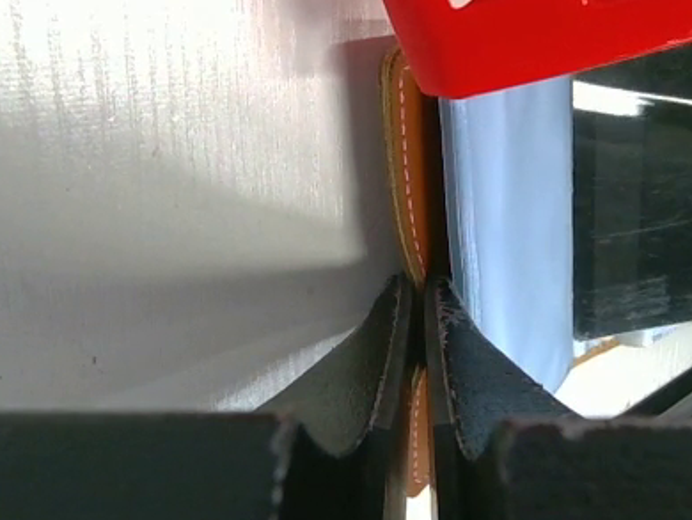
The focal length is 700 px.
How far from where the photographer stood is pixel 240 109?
0.109 metres

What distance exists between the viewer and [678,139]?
0.527 feet

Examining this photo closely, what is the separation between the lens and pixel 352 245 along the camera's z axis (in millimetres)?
131

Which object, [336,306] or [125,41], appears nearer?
[125,41]

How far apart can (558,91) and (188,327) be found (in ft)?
0.285

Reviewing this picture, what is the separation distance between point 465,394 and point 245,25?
0.063 metres

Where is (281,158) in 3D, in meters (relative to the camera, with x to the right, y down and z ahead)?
(-0.011, -0.017, 0.116)

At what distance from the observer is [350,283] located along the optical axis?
13.4cm

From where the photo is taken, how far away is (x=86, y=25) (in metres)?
0.094

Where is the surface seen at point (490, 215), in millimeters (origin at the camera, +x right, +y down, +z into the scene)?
(29, -9, 136)

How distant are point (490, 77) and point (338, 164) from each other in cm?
3.7

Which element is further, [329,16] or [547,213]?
[547,213]

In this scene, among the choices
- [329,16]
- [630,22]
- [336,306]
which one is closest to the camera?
[630,22]

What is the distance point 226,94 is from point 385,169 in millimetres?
34

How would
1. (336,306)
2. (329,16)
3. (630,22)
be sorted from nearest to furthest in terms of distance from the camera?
(630,22), (329,16), (336,306)

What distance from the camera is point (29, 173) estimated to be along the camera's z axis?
0.097 metres

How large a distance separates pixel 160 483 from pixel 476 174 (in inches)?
4.14

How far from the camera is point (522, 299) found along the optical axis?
0.153m

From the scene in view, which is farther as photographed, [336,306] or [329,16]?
[336,306]

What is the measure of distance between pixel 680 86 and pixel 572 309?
0.060m

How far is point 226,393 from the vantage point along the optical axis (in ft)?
0.418

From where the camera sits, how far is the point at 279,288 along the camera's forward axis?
12.6 cm

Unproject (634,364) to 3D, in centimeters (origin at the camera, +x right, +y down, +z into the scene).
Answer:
(9.3, 3.4, 21.9)
